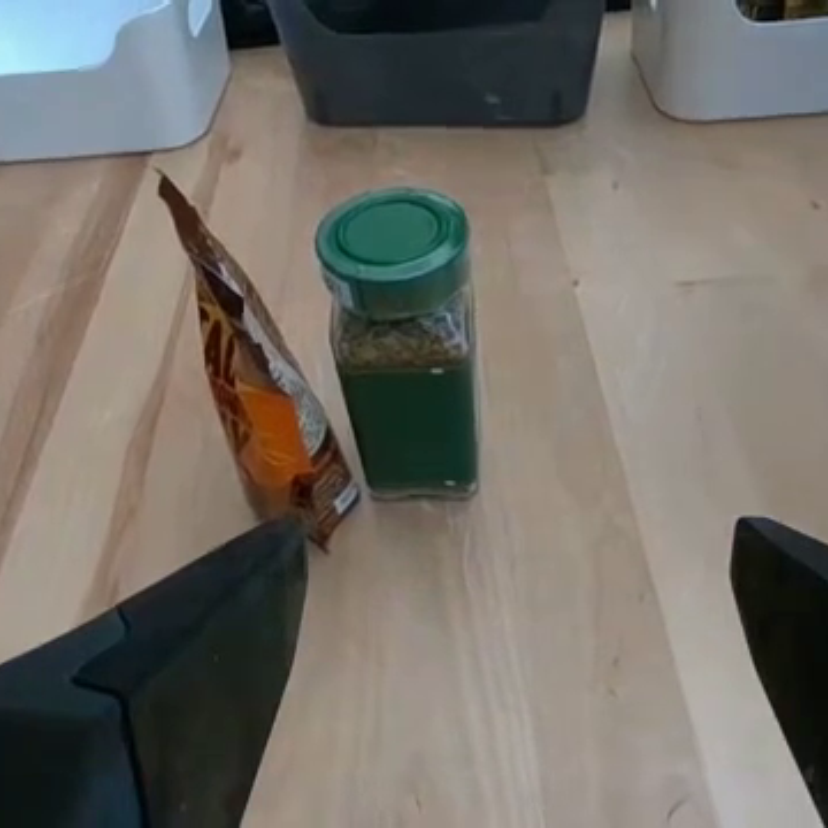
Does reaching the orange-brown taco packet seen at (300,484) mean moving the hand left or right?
left

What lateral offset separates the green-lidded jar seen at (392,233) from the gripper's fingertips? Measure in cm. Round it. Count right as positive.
-3

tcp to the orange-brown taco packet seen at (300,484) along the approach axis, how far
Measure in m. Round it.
0.13

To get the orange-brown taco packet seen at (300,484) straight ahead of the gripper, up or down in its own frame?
down

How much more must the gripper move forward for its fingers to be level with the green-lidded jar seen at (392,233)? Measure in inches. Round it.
5

